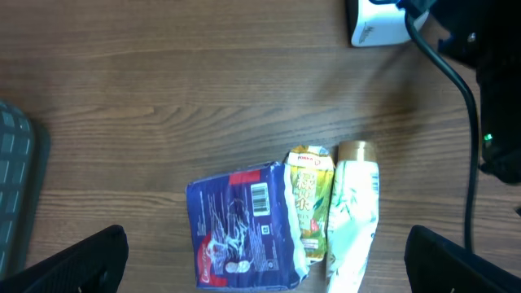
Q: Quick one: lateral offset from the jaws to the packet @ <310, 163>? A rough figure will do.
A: right: 6 cm
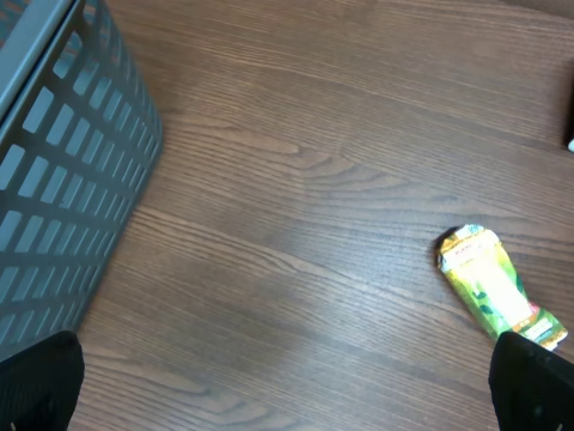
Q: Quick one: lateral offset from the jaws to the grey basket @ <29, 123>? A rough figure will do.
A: left: 14 cm
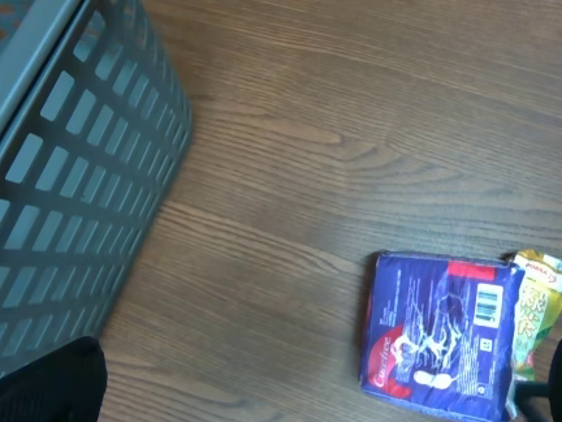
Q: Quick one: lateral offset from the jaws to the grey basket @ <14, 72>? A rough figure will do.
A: left: 13 cm
